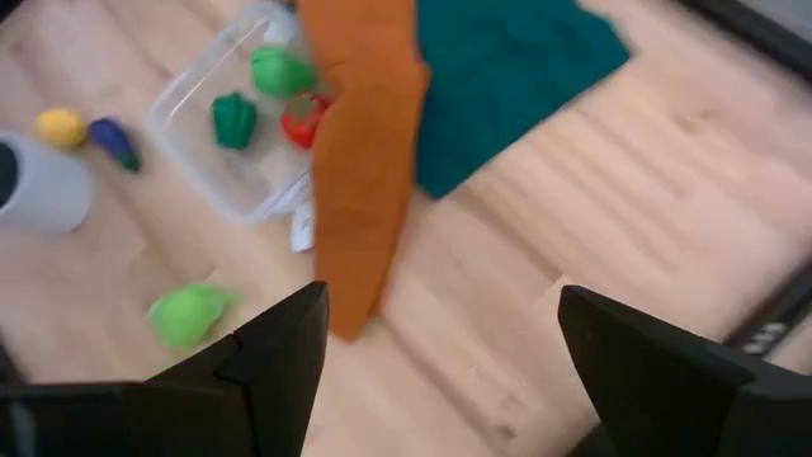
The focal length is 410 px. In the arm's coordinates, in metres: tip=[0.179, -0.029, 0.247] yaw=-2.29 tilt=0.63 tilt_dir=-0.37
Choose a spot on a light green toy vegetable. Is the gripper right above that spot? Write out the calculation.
Light green toy vegetable: at (187, 311)
Spot straight below the gripper: (488, 319)
Offset right in the image ≈ -0.265 m
Offset up in the image ≈ 0.007 m
Image right, in the arm's axes = (cos(yaw), sin(yaw)) = (cos(-2.29), sin(-2.29)) = (-0.659, -0.752)
Image up, in the arm's axes = (-sin(yaw), cos(yaw)) = (0.752, -0.659)
Move = offset right × image right + offset up × image up = -0.265 × (-0.659, -0.752) + 0.007 × (0.752, -0.659) = (0.180, 0.195) m
Target = tip + move = (0.179, -0.029) + (0.180, 0.195) = (0.359, 0.166) m
Length of the move = √(0.180² + 0.195²) = 0.265 m
Lined up (within 0.02 m)? 0.265 ≥ 0.02, so no
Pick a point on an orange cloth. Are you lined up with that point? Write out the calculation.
Orange cloth: at (359, 31)
Spot straight below the gripper: (488, 319)
Offset right in the image ≈ -0.100 m
Offset up in the image ≈ 0.255 m
Image right, in the arm's axes = (cos(yaw), sin(yaw)) = (cos(-2.29), sin(-2.29)) = (-0.659, -0.752)
Image up, in the arm's axes = (-sin(yaw), cos(yaw)) = (0.752, -0.659)
Move = offset right × image right + offset up × image up = -0.100 × (-0.659, -0.752) + 0.255 × (0.752, -0.659) = (0.258, -0.093) m
Target = tip + move = (0.179, -0.029) + (0.258, -0.093) = (0.437, -0.122) m
Length of the move = √(0.258² + (-0.093)²) = 0.274 m
Lined up (within 0.02 m)? 0.274 ≥ 0.02, so no
